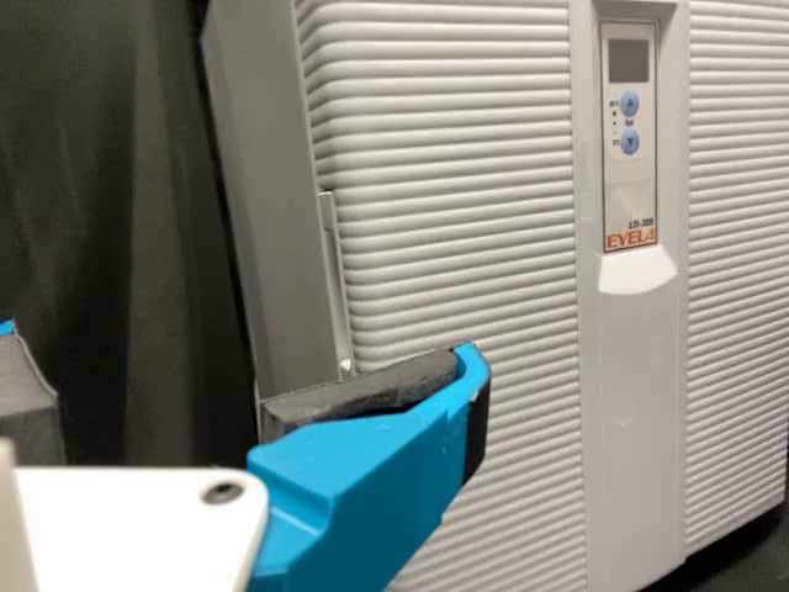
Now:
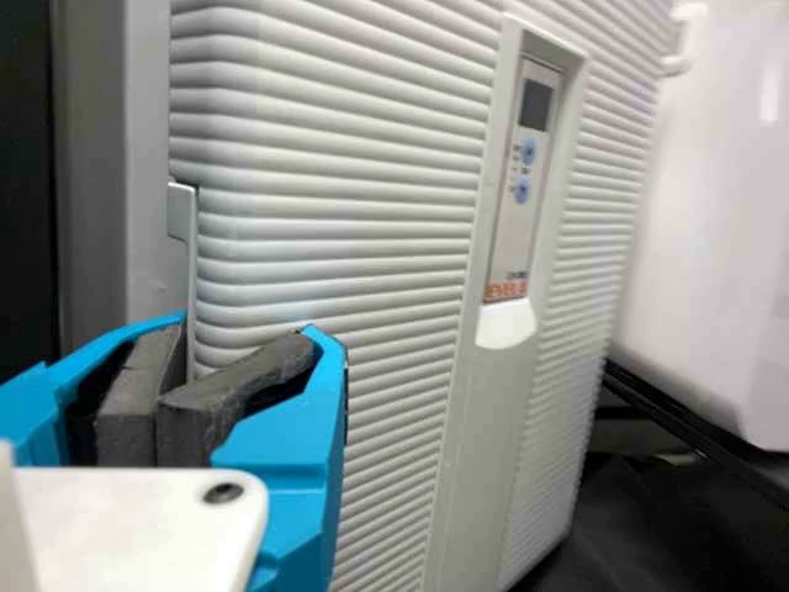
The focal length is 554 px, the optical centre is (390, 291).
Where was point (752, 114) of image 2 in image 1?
out of view
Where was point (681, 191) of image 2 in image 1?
out of view
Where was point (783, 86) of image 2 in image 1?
out of view
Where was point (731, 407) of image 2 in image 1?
out of view
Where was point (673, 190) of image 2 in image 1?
out of view
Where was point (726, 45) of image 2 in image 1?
out of view
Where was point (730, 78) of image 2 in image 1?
out of view
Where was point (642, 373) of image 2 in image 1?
out of view
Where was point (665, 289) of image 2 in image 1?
out of view
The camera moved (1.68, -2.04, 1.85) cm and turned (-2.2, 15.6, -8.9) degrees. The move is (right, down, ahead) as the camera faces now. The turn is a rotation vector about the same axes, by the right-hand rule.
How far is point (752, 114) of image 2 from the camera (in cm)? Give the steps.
Match in image 1: out of view, so can't triangulate
Depth by eye ≈ 32.3 cm
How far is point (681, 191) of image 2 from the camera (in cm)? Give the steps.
Match in image 1: out of view, so can't triangulate
Depth by eye ≈ 37.1 cm
